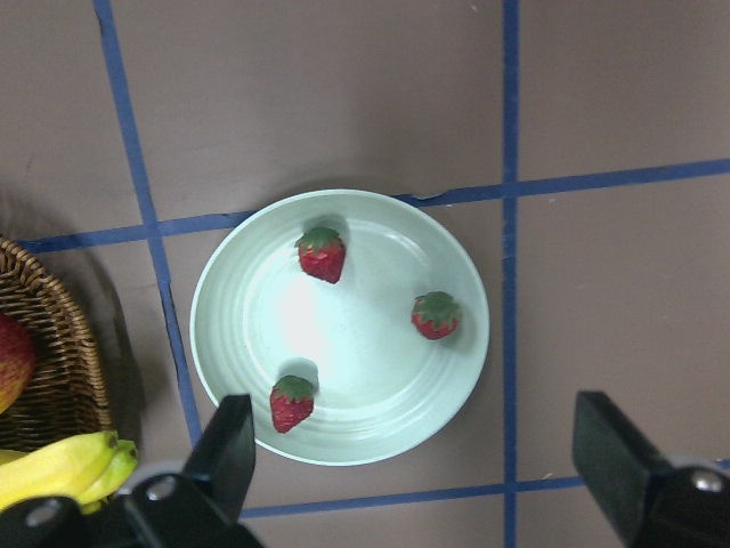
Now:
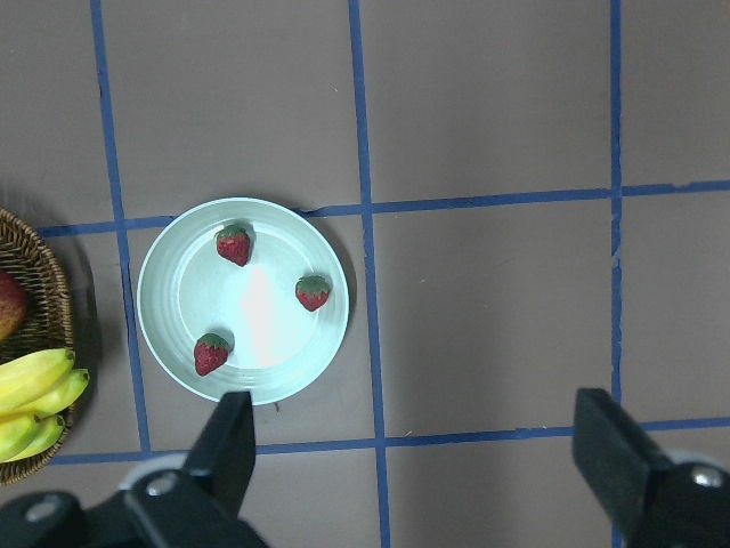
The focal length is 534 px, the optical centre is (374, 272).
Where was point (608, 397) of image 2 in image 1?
on the gripper
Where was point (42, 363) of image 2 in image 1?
[75, 460]
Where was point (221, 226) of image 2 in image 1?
[302, 228]
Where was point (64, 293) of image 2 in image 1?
[87, 341]
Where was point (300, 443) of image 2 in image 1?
[413, 493]
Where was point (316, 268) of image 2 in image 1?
[438, 280]
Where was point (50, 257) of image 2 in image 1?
[60, 292]
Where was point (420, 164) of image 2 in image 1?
[590, 124]
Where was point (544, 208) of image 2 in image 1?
out of view
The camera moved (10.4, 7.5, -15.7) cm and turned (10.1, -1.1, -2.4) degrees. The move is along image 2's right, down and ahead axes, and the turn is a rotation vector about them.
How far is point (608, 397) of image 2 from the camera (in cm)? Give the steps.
In image 1: it moves with the camera, so can't triangulate
Depth ≈ 12.7 cm
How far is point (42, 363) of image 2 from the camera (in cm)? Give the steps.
In image 1: (75, 460)
Lens distortion: small
Without the rotation = (75, 460) rotated by (-10.1, 1.1, 2.4) degrees = (55, 557)
Disparity in y = 557 − 363 = 194 px
Pixels from centre = 557 − 272 = 285 px
Depth = (focal length × move down − pixels from centre × move ahead) / disparity = (534 × 7.5 − 285 × (-15.7)) / 194 = (4005 − (-4474.5)) / 194 = 8479.5 / 194 = 43.7 cm
